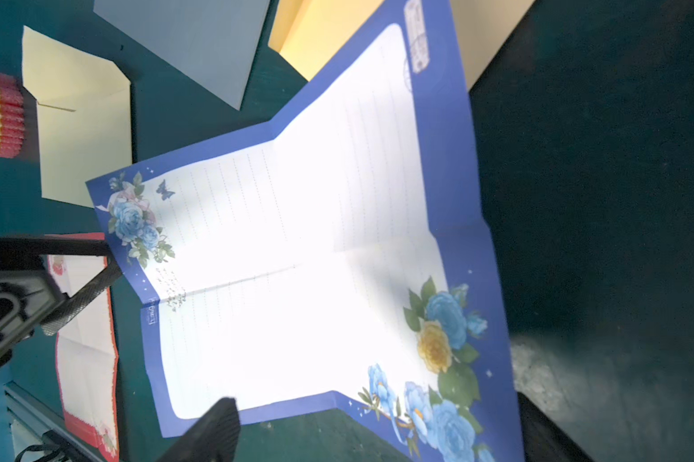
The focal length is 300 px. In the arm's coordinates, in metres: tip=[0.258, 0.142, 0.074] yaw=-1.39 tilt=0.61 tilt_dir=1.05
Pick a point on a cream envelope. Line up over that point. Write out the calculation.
Cream envelope: at (78, 85)
Where the gripper would land: (400, 369)
Gap right in the picture ≈ -0.350 m
Gap up in the picture ≈ 0.178 m
Picture right, in the arm's axes = (cos(yaw), sin(yaw)) = (cos(-1.39), sin(-1.39)) = (0.180, -0.984)
Picture up, in the arm's axes = (-sin(yaw), cos(yaw)) = (0.984, 0.180)
Move = gap right * picture right + gap up * picture up = -0.350 * (0.180, -0.984) + 0.178 * (0.984, 0.180) = (0.112, 0.376) m
Goal = tip + move = (0.258, 0.142) + (0.112, 0.376) = (0.370, 0.518) m
Distance to move = sqrt(0.112^2 + 0.376^2) = 0.392 m
Already lined up (within 0.02 m)? 0.392 >= 0.02, so no
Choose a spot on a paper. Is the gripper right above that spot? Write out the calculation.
Paper: at (200, 31)
Where the gripper would land: (400, 369)
Gap right in the picture ≈ -0.161 m
Gap up in the picture ≈ 0.179 m
Picture right, in the arm's axes = (cos(yaw), sin(yaw)) = (cos(-1.39), sin(-1.39)) = (0.180, -0.984)
Picture up, in the arm's axes = (-sin(yaw), cos(yaw)) = (0.984, 0.180)
Move = gap right * picture right + gap up * picture up = -0.161 * (0.180, -0.984) + 0.179 * (0.984, 0.180) = (0.147, 0.191) m
Goal = tip + move = (0.258, 0.142) + (0.147, 0.191) = (0.405, 0.333) m
Distance to move = sqrt(0.147^2 + 0.191^2) = 0.241 m
Lined up (within 0.02 m)? 0.241 >= 0.02, so no
